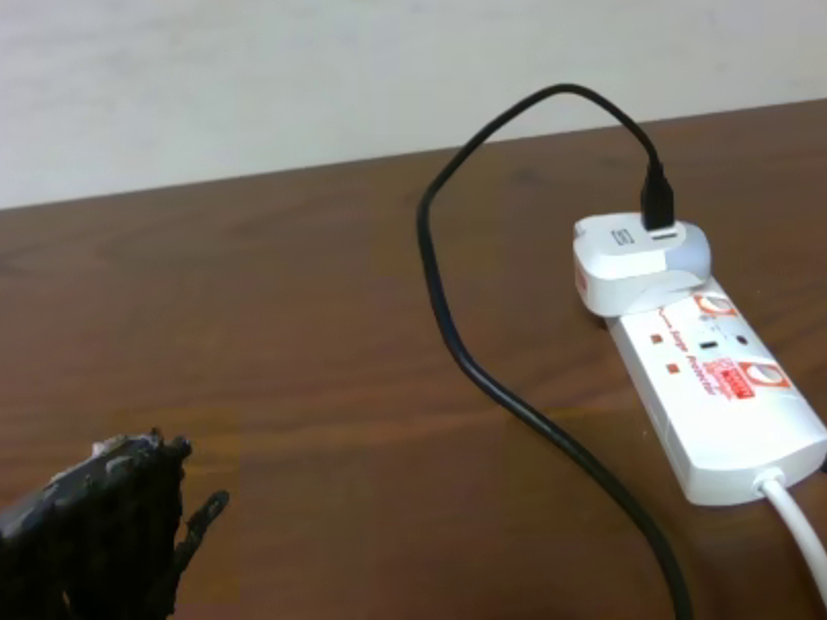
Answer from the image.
Quick sanity check: is the white adapter near (x=635, y=262) closer than 0.12 m to the end effector tips? -> no
